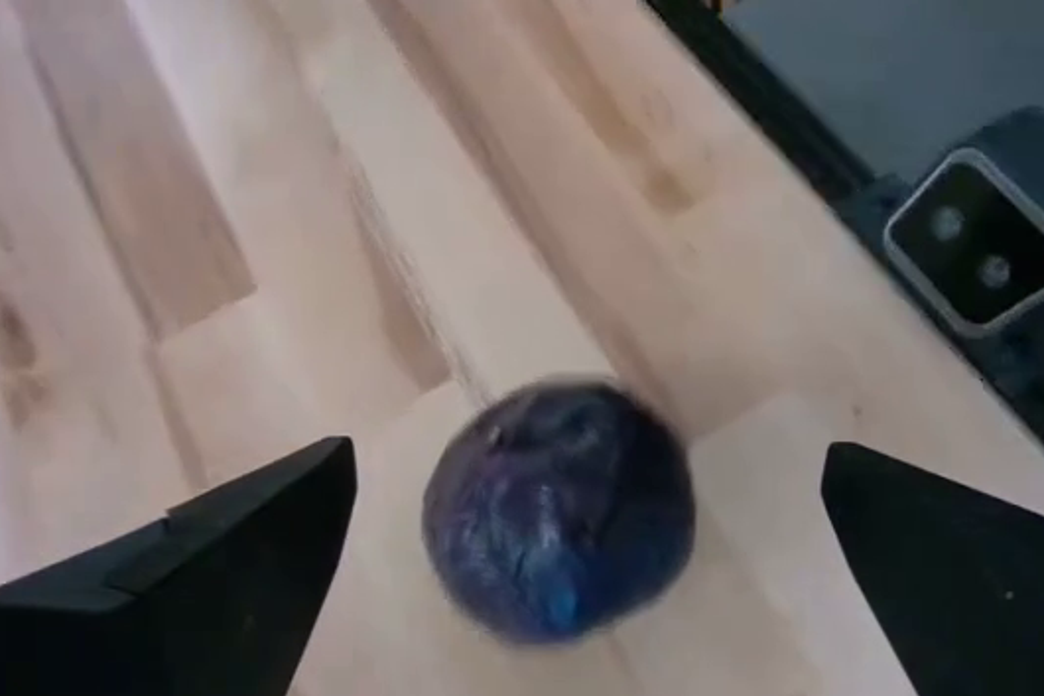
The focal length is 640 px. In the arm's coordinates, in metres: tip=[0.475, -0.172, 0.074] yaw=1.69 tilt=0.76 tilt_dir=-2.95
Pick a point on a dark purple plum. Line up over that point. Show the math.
Dark purple plum: at (558, 515)
Going straight down, the gripper lands at: (604, 499)
Offset right in the picture ≈ -0.010 m
Offset up in the picture ≈ -0.003 m
Picture right, in the arm's axes = (cos(yaw), sin(yaw)) = (cos(1.69), sin(1.69)) = (-0.119, 0.993)
Picture up, in the arm's axes = (-sin(yaw), cos(yaw)) = (-0.993, -0.119)
Move = offset right × picture right + offset up × picture up = -0.010 × (-0.119, 0.993) + (-0.003) × (-0.993, -0.119) = (0.004, -0.010) m
Target = tip + move = (0.475, -0.172) + (0.004, -0.010) = (0.479, -0.182) m
Length of the move = √(0.004² + (-0.010)²) = 0.011 m
Lined up already (within 0.02 m)? 0.011 < 0.02, so yes
